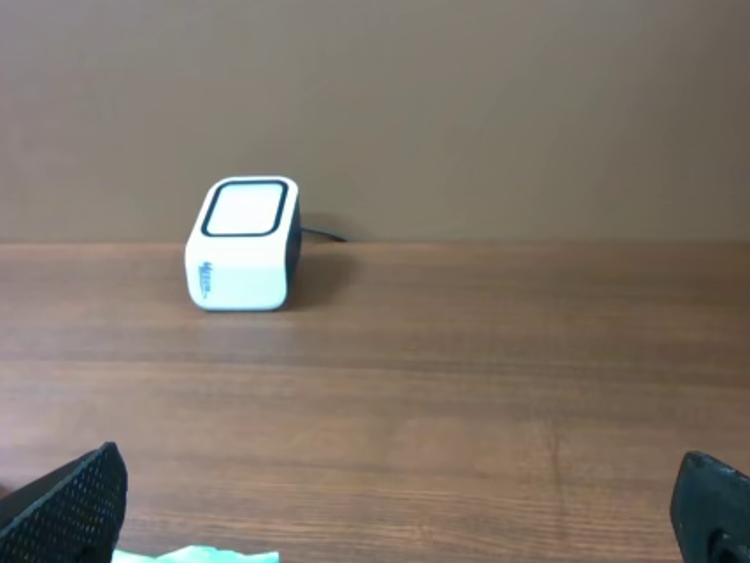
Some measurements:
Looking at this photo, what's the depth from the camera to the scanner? Approx. 50.2 cm
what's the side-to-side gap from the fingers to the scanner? Left by 14.0 cm
